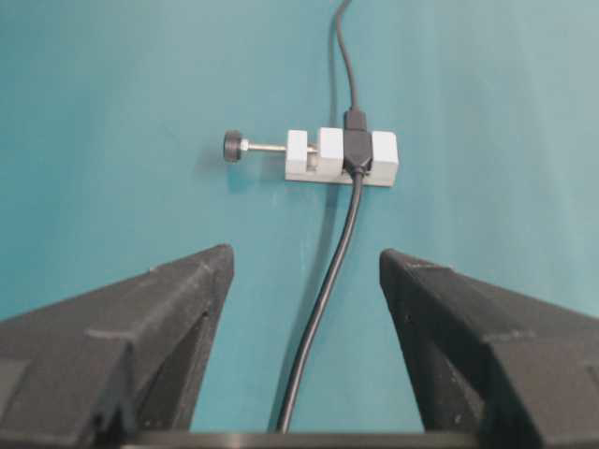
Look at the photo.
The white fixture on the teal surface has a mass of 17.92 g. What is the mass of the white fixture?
The white fixture has a mass of 17.92 g.
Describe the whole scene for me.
A small white clamp-like fixture with a screw and a dark knob sits on a plain teal surface, holding a black cable connector. The cable runs away toward the top of the picture and down toward the bottom. Two dark gripper fingers reach in from the lower left and lower right.
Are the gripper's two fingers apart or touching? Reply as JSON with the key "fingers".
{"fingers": "apart"}
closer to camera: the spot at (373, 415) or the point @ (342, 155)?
Checking the spot at (373, 415) against the point @ (342, 155), the one with less depth is the spot at (373, 415).
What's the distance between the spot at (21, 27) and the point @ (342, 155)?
From the spot at (21, 27) to the point @ (342, 155) it is 279 mm.
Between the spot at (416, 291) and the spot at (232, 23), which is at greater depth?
Depth comparison of the spot at (416, 291) and the spot at (232, 23): the farther is the spot at (232, 23).
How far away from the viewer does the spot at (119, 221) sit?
The camera sees the spot at (119, 221) at a depth of 334 mm.
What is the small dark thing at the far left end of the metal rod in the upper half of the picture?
A round knob
